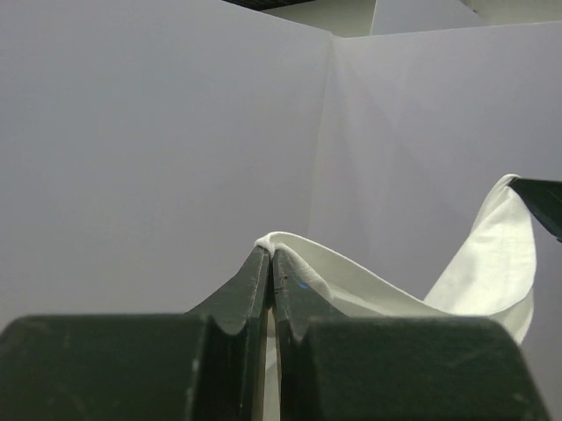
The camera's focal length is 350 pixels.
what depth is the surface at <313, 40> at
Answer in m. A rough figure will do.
I'd estimate 0.96 m.

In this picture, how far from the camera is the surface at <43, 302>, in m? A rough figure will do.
0.67 m.

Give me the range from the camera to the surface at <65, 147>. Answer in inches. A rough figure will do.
Close to 24 in.

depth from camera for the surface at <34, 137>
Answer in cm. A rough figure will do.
Approximately 58 cm.

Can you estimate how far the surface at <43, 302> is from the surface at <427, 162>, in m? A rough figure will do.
Around 0.89 m, point to point.

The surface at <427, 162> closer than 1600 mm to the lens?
yes

